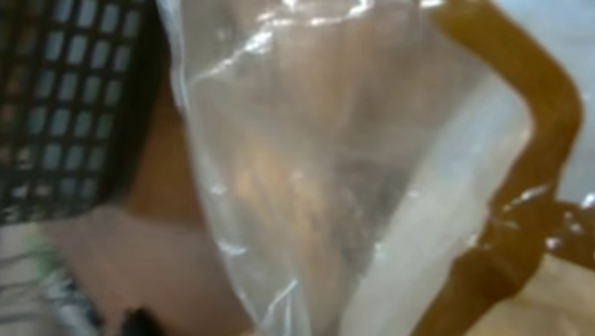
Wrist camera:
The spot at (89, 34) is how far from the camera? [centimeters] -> 53.5
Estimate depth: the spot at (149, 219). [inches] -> 23.9
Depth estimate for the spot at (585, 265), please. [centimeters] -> 25.5
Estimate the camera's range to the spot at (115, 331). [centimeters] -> 62.0
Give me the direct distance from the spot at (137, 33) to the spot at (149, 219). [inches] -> 7.6
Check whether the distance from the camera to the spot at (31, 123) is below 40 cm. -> no
